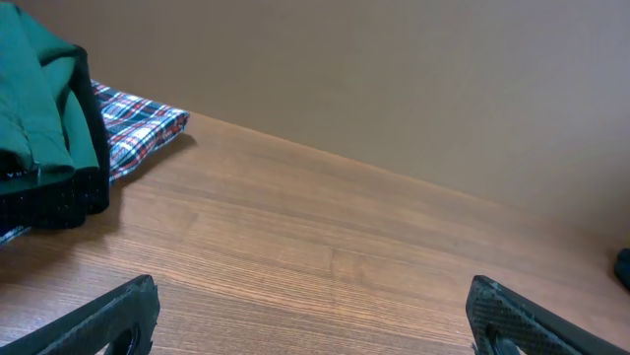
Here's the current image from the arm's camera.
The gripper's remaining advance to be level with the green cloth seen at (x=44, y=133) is 18 centimeters.
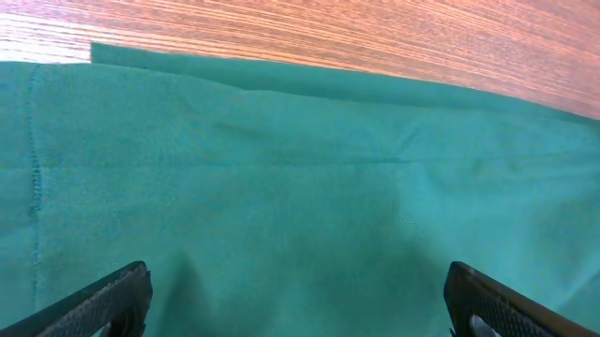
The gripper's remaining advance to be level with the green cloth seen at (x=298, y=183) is 8 centimeters.
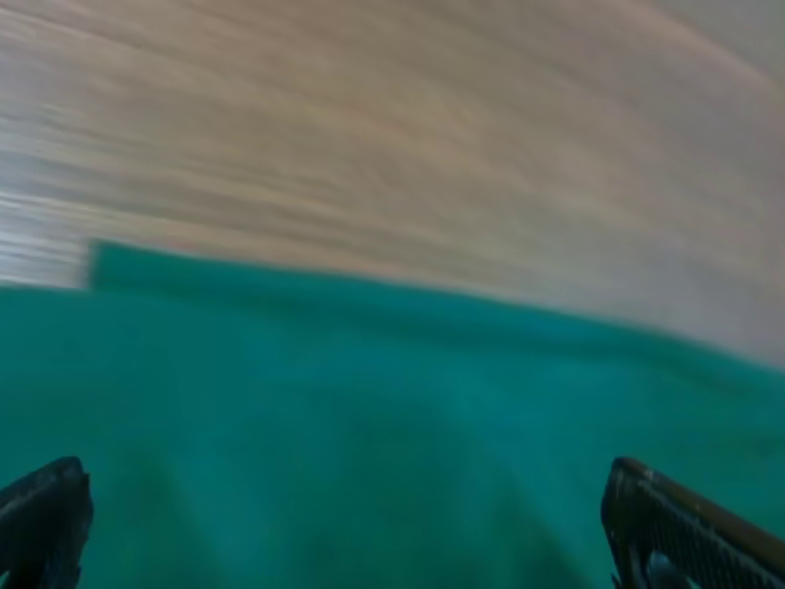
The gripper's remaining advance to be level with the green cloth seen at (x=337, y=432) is 8 centimeters.
